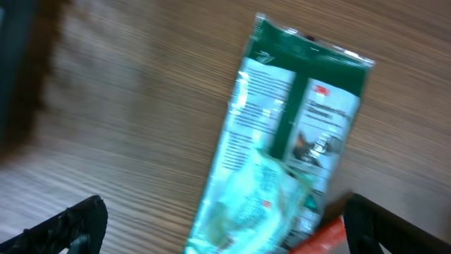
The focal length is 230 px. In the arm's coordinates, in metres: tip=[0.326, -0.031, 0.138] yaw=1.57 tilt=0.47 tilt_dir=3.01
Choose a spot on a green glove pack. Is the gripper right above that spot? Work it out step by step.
Green glove pack: at (294, 103)
Going straight down, the gripper lands at: (216, 161)
Gap right in the picture ~ 0.079 m
Gap up in the picture ~ 0.060 m
Picture right, in the arm's axes = (cos(yaw), sin(yaw)) = (cos(1.57), sin(1.57)) = (0.001, 1.000)
Picture up, in the arm's axes = (-sin(yaw), cos(yaw)) = (-1.000, 0.001)
Move = gap right * picture right + gap up * picture up = 0.079 * (0.001, 1.000) + 0.060 * (-1.000, 0.001) = (-0.060, 0.079) m
New position = tip + move = (0.326, -0.031) + (-0.060, 0.079) = (0.266, 0.048) m
Distance to move = sqrt((-0.060)**2 + 0.079**2) = 0.099 m
Lined up (within 0.02 m)? 0.099 >= 0.02, so no
